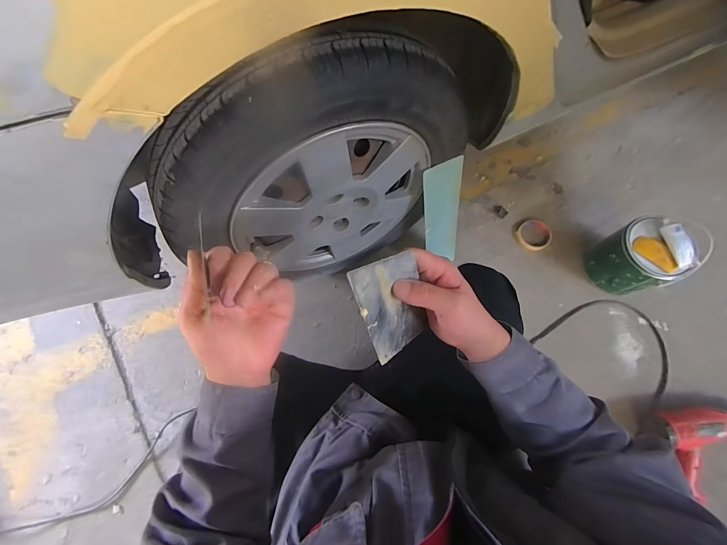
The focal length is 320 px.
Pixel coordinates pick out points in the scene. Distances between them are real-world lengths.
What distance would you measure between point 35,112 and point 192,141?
0.15 m

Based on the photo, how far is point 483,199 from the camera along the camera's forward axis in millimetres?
1027

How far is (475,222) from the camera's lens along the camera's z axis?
0.97m

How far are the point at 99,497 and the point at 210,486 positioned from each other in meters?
0.76

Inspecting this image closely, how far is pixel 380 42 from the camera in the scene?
0.40 m

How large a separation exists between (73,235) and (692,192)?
1.58 metres

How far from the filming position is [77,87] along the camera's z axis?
25.4 centimetres

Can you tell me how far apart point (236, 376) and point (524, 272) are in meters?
0.82

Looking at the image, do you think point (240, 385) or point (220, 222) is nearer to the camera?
point (240, 385)

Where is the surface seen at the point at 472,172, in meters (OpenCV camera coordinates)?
(0.339, -0.312, 1.008)

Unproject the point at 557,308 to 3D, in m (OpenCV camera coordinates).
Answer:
(0.527, 0.097, 0.879)

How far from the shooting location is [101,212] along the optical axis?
1.172ft

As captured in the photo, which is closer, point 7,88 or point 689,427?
point 7,88

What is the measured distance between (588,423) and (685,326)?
1.01 meters

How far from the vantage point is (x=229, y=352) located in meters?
0.29

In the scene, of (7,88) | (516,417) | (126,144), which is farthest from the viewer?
(516,417)

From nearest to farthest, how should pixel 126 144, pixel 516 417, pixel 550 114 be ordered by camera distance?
pixel 126 144 < pixel 516 417 < pixel 550 114

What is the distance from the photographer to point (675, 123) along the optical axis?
1030mm

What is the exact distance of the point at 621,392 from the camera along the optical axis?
0.82 meters

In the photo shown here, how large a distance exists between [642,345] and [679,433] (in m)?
0.21

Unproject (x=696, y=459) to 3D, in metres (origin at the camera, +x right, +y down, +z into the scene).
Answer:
(0.767, 0.431, 0.745)

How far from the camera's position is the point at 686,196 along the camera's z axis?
1.07 m

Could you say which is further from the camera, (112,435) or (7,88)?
(112,435)
